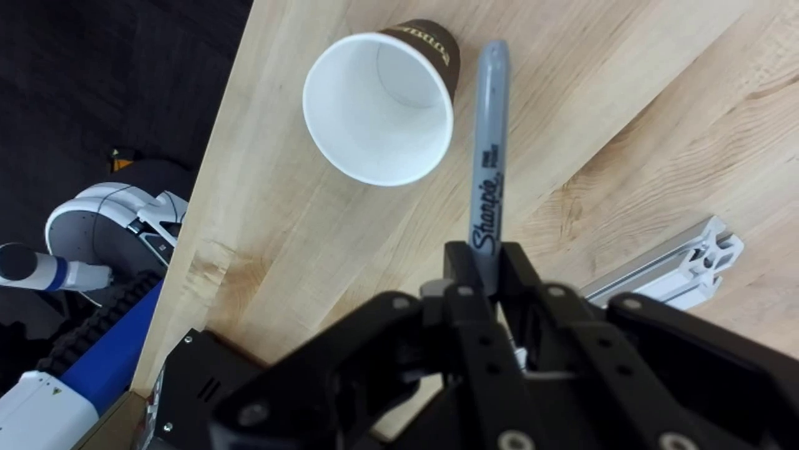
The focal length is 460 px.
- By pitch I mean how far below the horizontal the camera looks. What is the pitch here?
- 51 degrees.
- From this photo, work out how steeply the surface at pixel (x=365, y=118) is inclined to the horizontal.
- 88 degrees.
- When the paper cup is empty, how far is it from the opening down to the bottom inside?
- 0.101 metres.
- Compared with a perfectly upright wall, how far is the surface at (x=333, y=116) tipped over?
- 14 degrees.
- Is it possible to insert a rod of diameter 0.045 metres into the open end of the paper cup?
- Yes.
